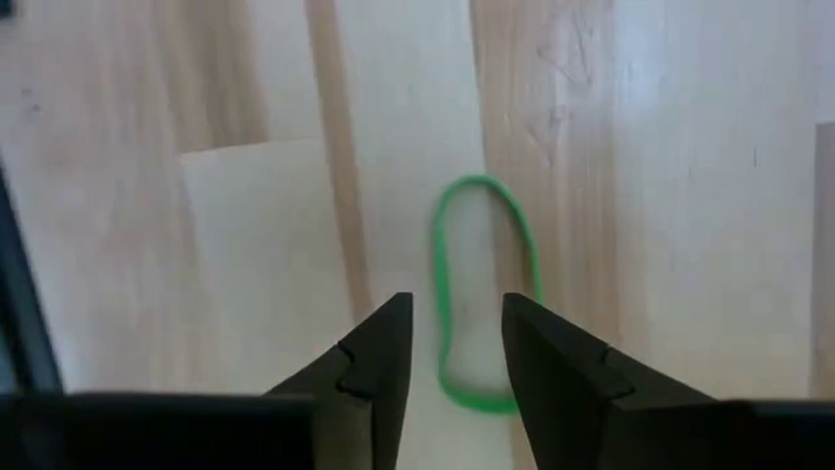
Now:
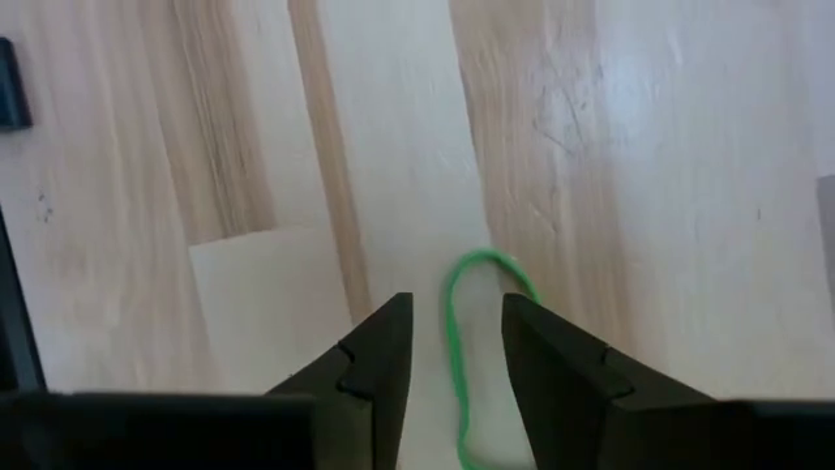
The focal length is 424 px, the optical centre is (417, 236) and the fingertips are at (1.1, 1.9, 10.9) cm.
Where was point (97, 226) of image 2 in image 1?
[86, 127]
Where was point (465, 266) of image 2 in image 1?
[457, 190]
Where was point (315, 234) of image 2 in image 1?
[308, 150]
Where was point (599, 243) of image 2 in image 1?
[592, 179]
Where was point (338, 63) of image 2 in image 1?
out of view
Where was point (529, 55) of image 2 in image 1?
out of view
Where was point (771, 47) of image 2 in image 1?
out of view
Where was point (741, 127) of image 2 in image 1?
[747, 66]
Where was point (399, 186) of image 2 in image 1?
[397, 105]
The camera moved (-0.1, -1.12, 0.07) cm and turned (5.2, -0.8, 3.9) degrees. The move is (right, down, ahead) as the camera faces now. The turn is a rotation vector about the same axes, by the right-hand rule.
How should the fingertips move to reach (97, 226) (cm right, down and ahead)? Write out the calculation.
Same point in image 1: (86, 127)
Lens distortion: small
With the camera's turn undone = (86, 127) rotated by (-5.2, 0.8, -3.9) degrees = (96, 190)
Disparity in y = 190 − 226 = -36 px
Pixels from centre = 190 − 236 = -46 px
Depth = (focal length × move down − pixels from centre × move ahead) / disparity = (424 × (-1.12) − (-46) × 0.07) / (-36) = (-474.88 − (-3.22)) / (-36) = -471.66 / (-36) = 13.1 cm
Right of the camera = (x − centre x) × depth / focal length = (97 − 417) × 13.1 / 424 = -9.9 cm
Down from the camera = (y − centre y) × depth / focal length = (226 − 236) × 13.1 / 424 = -0.3 cm
Offset = (right, down, depth) − fingertips = (-9.9, -0.3, 13.1) − (1.1, 1.9, 10.9) = (-11.0, -2.2, 2.2) cm
Is that point where the fingertips would close? no
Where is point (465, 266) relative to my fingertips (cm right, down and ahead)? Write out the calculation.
Same point in image 1: (457, 190)
Lens distortion: small
With the camera's turn undone = (457, 190) rotated by (-5.2, 0.8, -3.9) degrees = (461, 226)
Disparity in y = 226 − 266 = -40 px
Pixels from centre = 226 − 236 = -10 px
Depth = (focal length × move down − pixels from centre × move ahead) / disparity = (424 × (-1.12) − (-10) × 0.07) / (-40) = (-474.88 − (-0.7)) / (-40) = -474.18 / (-40) = 11.9 cm
Right of the camera = (x − centre x) × depth / focal length = (465 − 417) × 11.9 / 424 = 1.3 cm
Down from the camera = (y − centre y) × depth / focal length = (266 − 236) × 11.9 / 424 = 0.8 cm
Offset = (right, down, depth) − fingertips = (1.3, 0.8, 11.9) − (1.1, 1.9, 10.9) = (0.2, -1.1, 1.0) cm
Is that point where the fingertips would close? maybe
